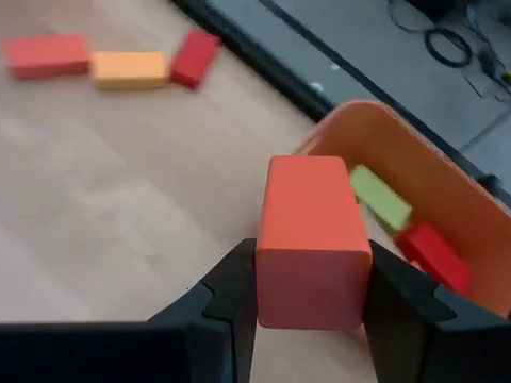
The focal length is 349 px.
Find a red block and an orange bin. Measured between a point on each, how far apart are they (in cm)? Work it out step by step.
Red block: pixel (310, 240), depth ≈ 8.9 cm
Orange bin: pixel (465, 213), depth ≈ 29.8 cm
Difference across the image ≈ 15.6 cm
Depth difference = 29.8 − 8.9 = 20.9 cm
Distance = √(difference across the image² + depth difference²) = √(15.6² + 20.9²) = 26.1 cm
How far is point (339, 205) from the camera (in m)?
0.104
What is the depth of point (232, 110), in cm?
33.1
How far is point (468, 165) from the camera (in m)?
1.596
